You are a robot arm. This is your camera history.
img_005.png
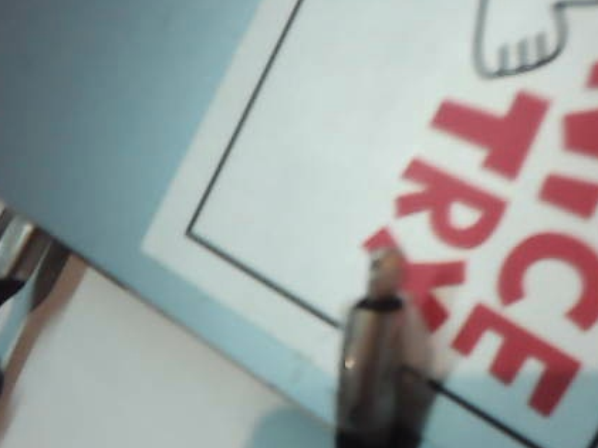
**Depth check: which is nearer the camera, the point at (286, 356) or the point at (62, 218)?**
The point at (286, 356).

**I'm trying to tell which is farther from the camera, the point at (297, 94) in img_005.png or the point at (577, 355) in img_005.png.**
The point at (297, 94) in img_005.png.

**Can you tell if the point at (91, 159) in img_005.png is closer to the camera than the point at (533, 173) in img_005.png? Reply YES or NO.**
NO.

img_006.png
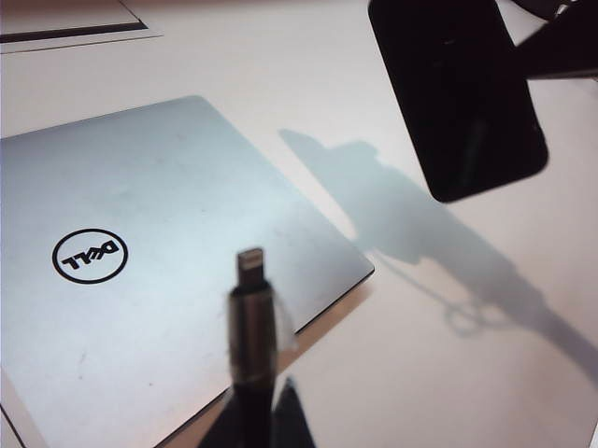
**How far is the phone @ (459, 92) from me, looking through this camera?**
Around 0.286 m.

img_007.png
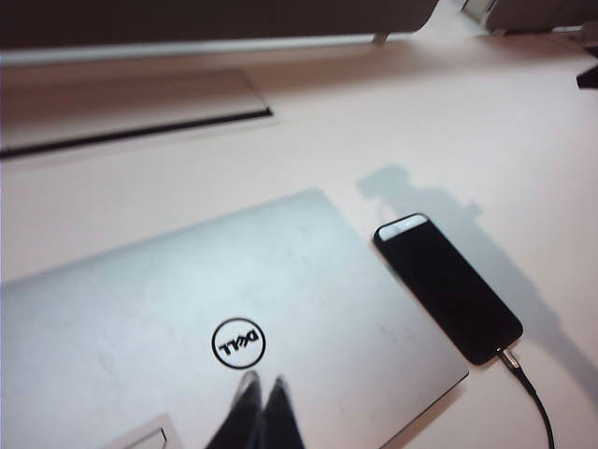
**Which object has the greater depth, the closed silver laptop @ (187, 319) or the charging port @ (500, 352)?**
The charging port.

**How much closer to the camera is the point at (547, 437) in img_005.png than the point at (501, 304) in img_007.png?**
0.349 m.

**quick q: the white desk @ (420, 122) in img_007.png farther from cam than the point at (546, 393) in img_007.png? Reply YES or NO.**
YES.

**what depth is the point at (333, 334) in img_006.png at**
Around 0.296 m.

